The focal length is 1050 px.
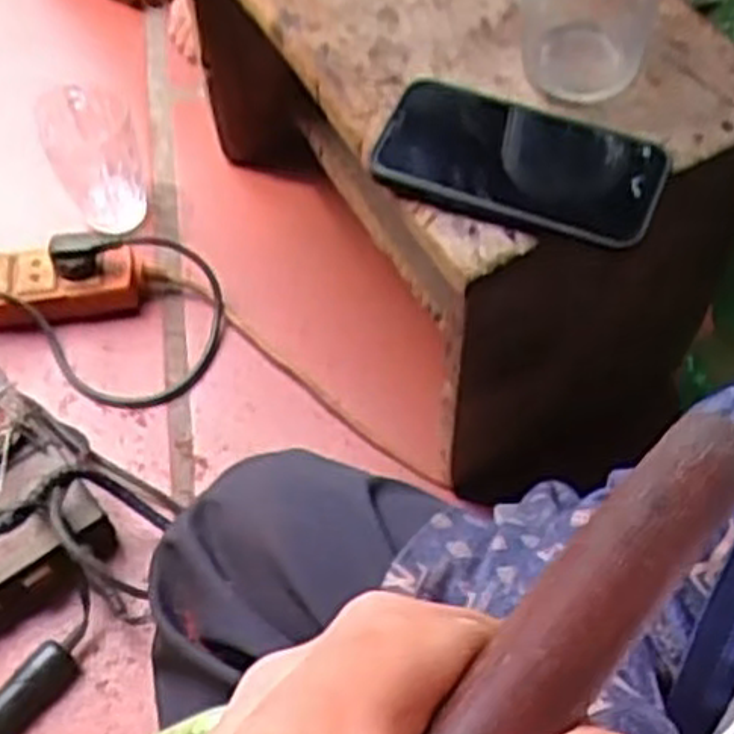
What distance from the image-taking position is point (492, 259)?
0.583m

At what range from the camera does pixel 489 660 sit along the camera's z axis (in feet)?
0.515

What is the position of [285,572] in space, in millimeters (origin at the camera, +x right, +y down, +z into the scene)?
(-43, 109, 548)

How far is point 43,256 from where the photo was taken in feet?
2.850

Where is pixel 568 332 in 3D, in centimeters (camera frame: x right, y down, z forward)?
(13.4, -2.2, 69.9)

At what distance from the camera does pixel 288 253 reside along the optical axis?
2.953 feet

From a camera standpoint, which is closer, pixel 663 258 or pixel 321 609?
pixel 321 609

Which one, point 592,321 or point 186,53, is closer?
point 592,321

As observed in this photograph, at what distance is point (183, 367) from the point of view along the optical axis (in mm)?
876

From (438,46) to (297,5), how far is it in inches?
3.59

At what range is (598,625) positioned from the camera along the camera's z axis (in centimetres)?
16.2

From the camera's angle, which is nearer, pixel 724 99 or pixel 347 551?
pixel 347 551

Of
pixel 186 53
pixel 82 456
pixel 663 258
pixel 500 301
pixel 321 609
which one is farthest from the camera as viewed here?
pixel 186 53

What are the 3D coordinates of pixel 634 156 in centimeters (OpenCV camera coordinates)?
(16.1, -12.4, 64.0)

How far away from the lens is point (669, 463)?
7.54 inches

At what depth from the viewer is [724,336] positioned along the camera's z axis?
81.0 cm

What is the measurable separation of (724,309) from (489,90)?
267 millimetres

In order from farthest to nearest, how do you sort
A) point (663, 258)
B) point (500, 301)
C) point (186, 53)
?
point (186, 53)
point (663, 258)
point (500, 301)

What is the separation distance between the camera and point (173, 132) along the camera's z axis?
0.967 meters

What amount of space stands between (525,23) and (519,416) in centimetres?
27.1

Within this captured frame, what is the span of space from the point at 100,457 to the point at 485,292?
1.201ft

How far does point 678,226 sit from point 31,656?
53.7cm

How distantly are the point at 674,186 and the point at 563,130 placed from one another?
76 millimetres
